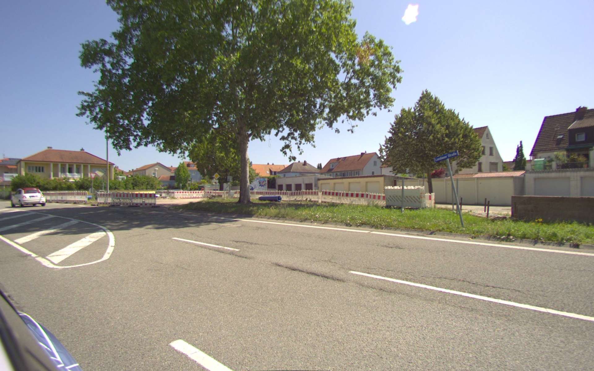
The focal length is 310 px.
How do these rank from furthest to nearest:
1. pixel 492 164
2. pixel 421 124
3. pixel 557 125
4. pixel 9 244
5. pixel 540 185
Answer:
pixel 492 164
pixel 557 125
pixel 540 185
pixel 421 124
pixel 9 244

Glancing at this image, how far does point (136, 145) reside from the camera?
68.0ft

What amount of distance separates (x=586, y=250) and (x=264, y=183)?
168ft

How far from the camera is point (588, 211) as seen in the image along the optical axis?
917 cm

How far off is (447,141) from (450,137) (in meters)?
1.23

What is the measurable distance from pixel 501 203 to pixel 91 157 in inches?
2917

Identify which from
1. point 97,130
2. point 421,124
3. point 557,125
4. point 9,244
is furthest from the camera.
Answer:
point 557,125

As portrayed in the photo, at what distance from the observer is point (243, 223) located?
478 inches

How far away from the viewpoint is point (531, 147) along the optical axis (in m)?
42.4

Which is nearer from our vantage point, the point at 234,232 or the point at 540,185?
the point at 234,232

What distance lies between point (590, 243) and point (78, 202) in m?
33.9

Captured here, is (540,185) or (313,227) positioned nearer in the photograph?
(313,227)

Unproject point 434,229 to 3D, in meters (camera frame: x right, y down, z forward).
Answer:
(4.12, 1.27, 8.94)

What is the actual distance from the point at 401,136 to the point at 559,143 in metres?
31.9

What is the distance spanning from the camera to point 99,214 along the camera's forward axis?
58.1 ft

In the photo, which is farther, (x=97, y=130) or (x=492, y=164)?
(x=492, y=164)

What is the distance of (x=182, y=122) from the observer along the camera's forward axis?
15579 mm

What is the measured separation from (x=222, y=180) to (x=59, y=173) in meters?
33.1

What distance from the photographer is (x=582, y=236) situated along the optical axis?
276 inches

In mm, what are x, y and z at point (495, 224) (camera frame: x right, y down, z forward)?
(5621, 1076, 8537)

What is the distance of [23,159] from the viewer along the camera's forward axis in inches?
2247

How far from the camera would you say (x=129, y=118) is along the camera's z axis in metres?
21.0

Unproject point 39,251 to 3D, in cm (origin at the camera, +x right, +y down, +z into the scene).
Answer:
(-618, 160, 755)
